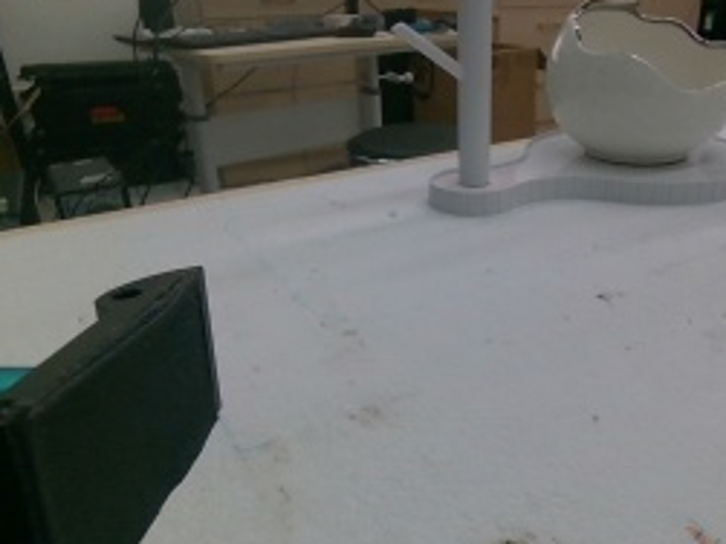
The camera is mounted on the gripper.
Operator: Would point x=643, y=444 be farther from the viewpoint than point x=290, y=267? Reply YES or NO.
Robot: NO
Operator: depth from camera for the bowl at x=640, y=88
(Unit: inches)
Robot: 14.7 inches
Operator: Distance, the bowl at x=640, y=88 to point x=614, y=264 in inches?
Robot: 5.3 inches
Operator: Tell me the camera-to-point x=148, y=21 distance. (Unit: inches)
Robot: 68.8 inches
